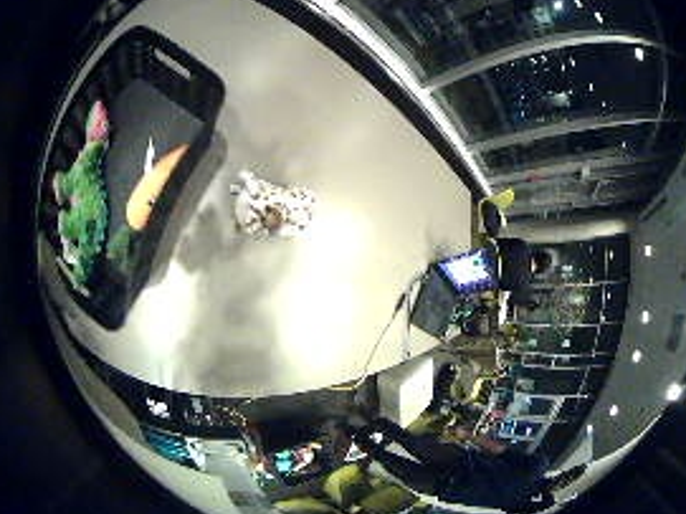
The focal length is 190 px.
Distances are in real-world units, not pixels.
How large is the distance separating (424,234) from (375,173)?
0.334 meters

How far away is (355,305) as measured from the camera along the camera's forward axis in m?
0.523

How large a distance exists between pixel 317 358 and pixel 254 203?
15.10 inches

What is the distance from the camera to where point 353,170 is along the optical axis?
48.1cm

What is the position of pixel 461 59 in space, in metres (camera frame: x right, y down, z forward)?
(1.054, -1.798, 0.906)

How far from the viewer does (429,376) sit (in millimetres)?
1497

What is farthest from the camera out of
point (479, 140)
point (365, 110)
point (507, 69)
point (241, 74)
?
point (479, 140)

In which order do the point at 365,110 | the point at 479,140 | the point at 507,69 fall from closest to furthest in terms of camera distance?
the point at 365,110 < the point at 507,69 < the point at 479,140

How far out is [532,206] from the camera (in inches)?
109.63

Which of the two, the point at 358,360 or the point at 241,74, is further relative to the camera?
the point at 358,360

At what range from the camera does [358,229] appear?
509 mm

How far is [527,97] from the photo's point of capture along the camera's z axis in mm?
988

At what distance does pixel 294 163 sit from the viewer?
385 millimetres

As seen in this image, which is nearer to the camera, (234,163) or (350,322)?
(234,163)

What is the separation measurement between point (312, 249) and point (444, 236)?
678 mm

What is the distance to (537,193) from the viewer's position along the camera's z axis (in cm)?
249.0

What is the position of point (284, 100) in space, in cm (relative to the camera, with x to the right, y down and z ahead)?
(-15.2, -34.7, 34.0)

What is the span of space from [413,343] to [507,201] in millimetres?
2317

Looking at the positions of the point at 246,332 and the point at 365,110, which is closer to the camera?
the point at 246,332

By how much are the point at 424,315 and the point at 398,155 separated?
2.034 ft

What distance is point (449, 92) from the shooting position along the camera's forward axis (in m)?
1.484

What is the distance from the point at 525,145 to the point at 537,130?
0.845 metres

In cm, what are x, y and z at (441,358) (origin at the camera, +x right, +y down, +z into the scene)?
(127.8, 147.2, 231.7)
